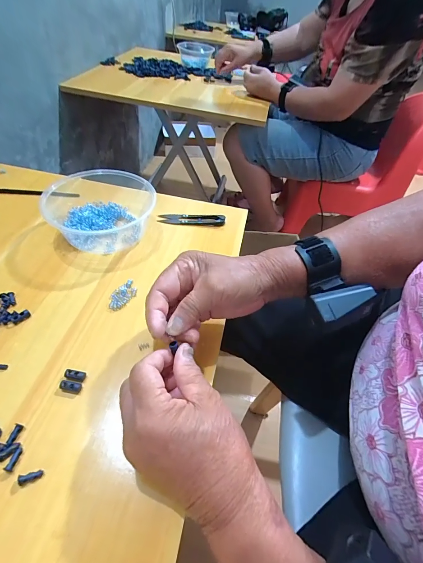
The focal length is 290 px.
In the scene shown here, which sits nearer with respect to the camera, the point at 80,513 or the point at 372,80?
the point at 80,513

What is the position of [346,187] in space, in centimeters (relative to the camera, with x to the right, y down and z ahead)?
(45.7, -32.0, 99.6)

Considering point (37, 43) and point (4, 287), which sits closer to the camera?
point (4, 287)

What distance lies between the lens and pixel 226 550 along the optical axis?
7.09 inches

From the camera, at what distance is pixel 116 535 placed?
0.214 metres

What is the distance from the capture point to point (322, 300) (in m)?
0.272

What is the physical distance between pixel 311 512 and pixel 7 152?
3.004ft

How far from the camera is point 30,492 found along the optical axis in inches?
8.82

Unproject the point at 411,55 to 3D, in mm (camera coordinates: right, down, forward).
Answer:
(476, -540, 701)

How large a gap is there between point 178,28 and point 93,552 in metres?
2.029

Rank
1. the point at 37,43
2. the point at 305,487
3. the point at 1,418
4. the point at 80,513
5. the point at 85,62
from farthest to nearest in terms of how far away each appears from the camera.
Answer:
1. the point at 85,62
2. the point at 37,43
3. the point at 305,487
4. the point at 1,418
5. the point at 80,513

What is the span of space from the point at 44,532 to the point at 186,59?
1.294 metres

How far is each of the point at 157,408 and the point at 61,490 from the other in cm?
11.2

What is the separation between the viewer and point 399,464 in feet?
0.742

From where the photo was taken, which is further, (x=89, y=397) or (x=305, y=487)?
(x=305, y=487)

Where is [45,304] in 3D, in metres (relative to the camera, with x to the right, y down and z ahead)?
(-0.190, 0.027, 0.338)

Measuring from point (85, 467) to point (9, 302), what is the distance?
0.653 ft

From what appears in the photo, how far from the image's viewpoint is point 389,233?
0.286 m

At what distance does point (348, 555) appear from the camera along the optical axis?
0.526 ft

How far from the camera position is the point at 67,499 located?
0.225m

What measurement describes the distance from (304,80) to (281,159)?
23.2 cm

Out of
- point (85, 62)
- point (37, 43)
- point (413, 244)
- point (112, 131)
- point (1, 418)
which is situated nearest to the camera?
point (1, 418)

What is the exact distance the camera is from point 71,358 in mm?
296
